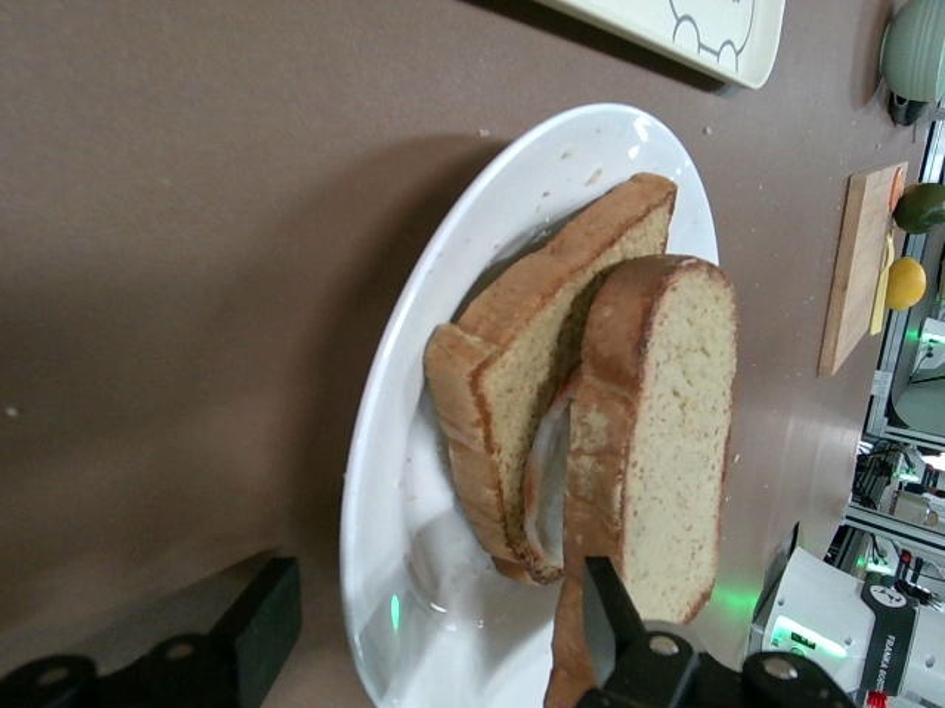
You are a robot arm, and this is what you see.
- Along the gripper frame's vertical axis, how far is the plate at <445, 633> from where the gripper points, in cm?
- down: 2.8 cm
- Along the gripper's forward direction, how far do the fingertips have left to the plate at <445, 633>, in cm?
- 1.8 cm
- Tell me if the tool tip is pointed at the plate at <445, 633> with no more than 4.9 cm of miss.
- yes
